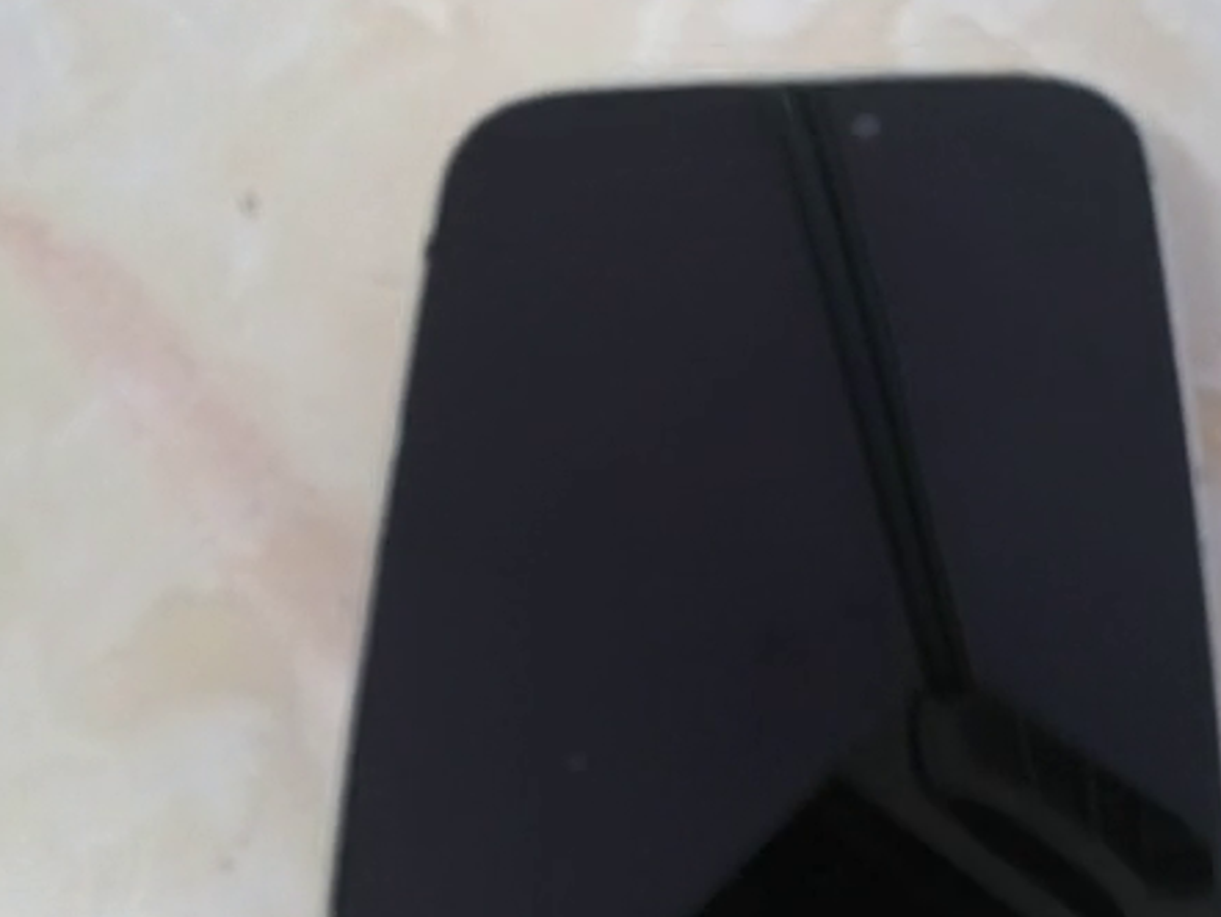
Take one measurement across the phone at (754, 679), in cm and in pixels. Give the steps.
Actual span: about 7.9 cm
Opposite edges: (363, 679), (1211, 679)
Span in the image = 1211 - 363 = 848 px
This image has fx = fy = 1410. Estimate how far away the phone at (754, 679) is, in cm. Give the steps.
Distance from the camera = focal length * actual span / span in the image = 1410 * 7.9 / 848 = 13.1 cm
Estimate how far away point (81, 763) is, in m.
0.132
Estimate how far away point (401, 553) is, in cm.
13.0
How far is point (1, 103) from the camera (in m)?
0.140
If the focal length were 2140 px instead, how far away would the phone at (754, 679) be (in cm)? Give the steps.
Distance from the camera = focal length * actual span / span in the image = 2140 * 7.9 / 848 = 19.9 cm
